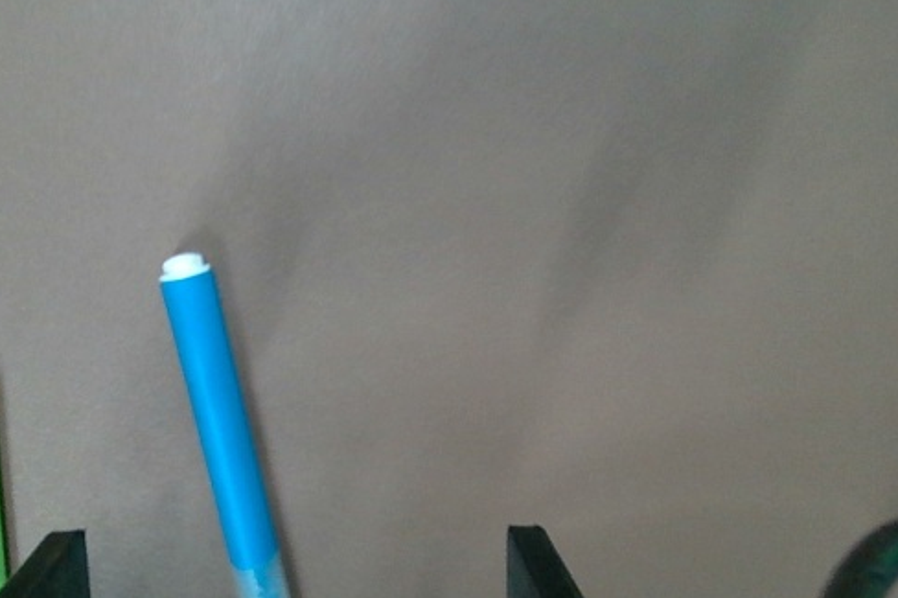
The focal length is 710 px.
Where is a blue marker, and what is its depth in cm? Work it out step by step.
Position in the image: (186, 276)
Opposite edges: (209, 467), (256, 455)
Apparent size = sqrt((256 - 209)**2 + (467 - 455)**2) = 49 px
Physical size ~ 1.4 cm
Distance from the camera = focal length * physical size / apparent size = 710 * 1.4 / 49 = 20.3 cm
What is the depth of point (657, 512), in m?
0.234
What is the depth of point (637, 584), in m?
0.237
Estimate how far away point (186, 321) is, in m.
0.202
